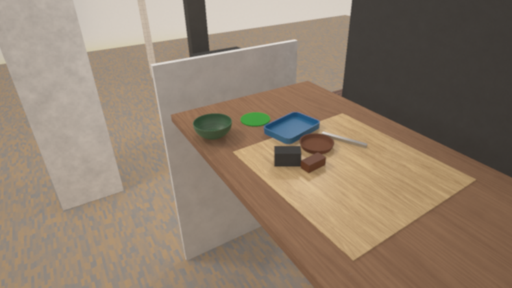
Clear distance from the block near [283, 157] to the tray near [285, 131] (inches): 2.8 inches
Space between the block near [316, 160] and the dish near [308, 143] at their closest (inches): 0.8 inches
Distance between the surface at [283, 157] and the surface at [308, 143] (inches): 5.2 inches
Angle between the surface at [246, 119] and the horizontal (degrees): 0 deg
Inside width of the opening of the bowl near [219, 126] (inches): 4.2 inches
